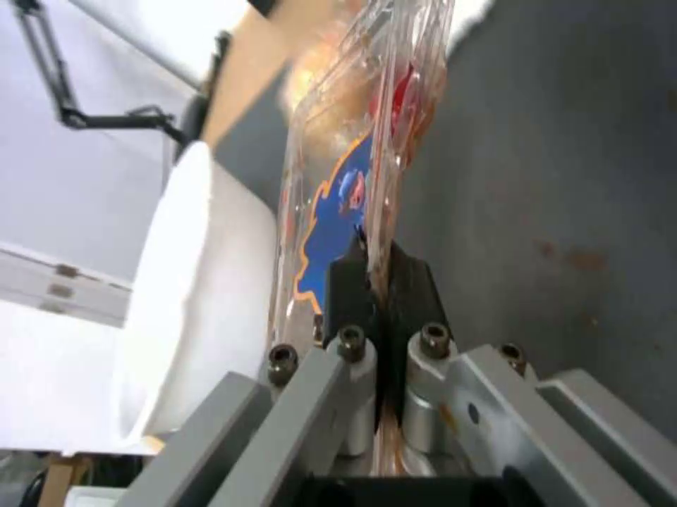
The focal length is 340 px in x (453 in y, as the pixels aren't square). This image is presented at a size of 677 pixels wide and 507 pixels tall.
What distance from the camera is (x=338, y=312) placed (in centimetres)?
10.4

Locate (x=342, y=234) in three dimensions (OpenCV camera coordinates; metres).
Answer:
(0.001, -0.006, 0.152)

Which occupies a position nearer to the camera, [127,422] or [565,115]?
[565,115]

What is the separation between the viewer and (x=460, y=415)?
0.083m

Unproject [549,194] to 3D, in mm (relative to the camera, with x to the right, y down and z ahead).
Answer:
(107, -22, 173)

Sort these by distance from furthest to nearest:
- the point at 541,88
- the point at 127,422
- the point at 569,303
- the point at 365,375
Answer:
1. the point at 127,422
2. the point at 541,88
3. the point at 569,303
4. the point at 365,375

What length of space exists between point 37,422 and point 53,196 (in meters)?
0.449

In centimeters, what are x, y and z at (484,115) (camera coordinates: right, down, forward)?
(9.1, -6.5, 21.4)

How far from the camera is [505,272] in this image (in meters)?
0.181

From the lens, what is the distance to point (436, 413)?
0.090m

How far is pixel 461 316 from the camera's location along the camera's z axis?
0.634 ft

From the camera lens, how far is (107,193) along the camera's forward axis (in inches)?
37.06

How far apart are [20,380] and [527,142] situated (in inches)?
45.51

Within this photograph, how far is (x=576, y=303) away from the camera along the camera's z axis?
15.2cm

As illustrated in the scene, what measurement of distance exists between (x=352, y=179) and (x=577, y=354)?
0.373 ft

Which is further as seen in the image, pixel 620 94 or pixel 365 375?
pixel 620 94

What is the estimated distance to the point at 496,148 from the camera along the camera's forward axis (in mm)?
203

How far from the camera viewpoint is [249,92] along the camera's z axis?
22.91 inches

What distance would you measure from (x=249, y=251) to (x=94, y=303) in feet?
2.849

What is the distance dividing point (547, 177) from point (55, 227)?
1.117m

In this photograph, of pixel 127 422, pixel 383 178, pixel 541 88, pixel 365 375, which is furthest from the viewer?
pixel 127 422

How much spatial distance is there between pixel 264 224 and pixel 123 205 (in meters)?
0.828

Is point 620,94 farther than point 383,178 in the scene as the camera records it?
Yes
